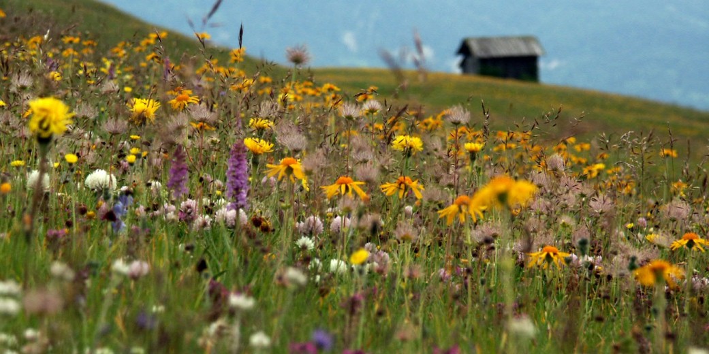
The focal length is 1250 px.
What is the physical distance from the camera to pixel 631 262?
5.04 metres

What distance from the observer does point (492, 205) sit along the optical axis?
6.95 metres

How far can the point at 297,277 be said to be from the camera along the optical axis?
127 inches

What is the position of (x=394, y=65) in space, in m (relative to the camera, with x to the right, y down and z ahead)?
(0.17, -0.48, 5.34)

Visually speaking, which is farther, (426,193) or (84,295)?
(426,193)

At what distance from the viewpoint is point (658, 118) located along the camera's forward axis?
231ft

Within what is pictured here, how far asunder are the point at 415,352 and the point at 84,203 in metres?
2.85

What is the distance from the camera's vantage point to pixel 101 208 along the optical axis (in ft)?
19.1

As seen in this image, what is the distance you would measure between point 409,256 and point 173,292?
207 centimetres

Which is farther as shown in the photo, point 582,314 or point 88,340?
point 582,314

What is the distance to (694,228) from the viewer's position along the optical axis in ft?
31.3

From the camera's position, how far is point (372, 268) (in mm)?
5730

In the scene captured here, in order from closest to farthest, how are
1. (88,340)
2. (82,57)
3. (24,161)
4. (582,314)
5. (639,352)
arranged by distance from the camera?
1. (88,340)
2. (639,352)
3. (582,314)
4. (24,161)
5. (82,57)

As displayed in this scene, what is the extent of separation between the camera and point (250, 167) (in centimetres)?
809

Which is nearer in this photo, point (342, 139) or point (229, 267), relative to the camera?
point (229, 267)

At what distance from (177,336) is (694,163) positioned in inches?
1287

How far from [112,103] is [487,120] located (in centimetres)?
421

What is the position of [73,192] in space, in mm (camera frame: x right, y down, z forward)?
(-1233, 70, 5508)

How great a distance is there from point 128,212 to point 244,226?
0.92 meters

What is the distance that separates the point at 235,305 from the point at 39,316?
0.47m

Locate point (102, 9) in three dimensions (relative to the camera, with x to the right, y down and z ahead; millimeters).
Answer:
(-12232, -8149, 60844)

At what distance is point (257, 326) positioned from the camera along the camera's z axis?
3875 mm

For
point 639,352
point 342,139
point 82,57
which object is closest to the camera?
point 639,352
